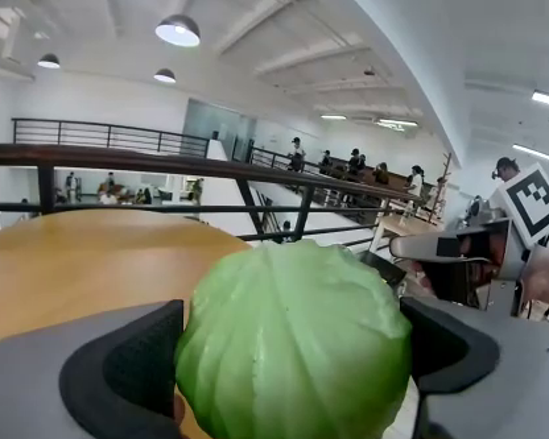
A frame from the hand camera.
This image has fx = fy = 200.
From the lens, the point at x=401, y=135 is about 500cm away.
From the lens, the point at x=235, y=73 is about 516cm away.
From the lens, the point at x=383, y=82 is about 359cm away.
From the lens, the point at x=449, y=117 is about 226cm away.
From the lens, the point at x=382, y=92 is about 416cm away.
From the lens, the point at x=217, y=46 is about 422cm away.
